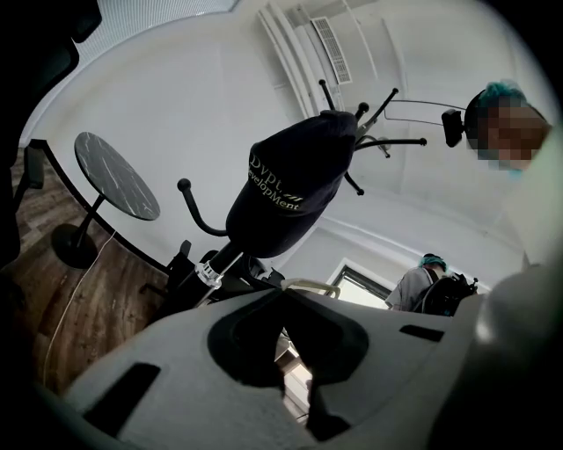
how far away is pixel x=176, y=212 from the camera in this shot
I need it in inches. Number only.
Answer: 46.1
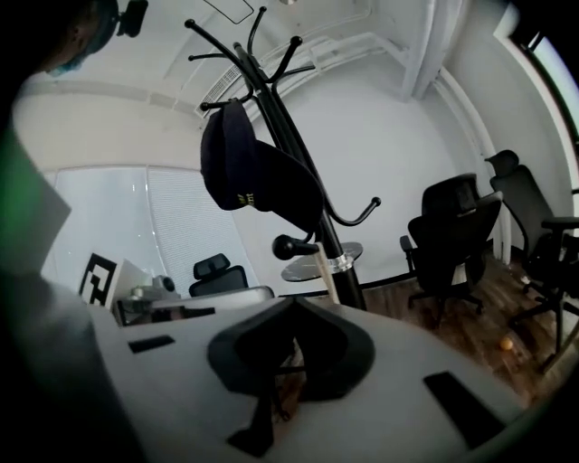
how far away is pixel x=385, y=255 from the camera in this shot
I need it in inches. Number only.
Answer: 53.3
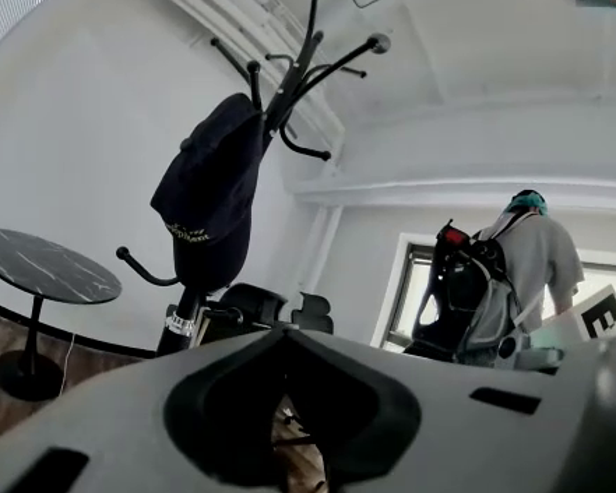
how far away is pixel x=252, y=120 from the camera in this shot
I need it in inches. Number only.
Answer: 9.8
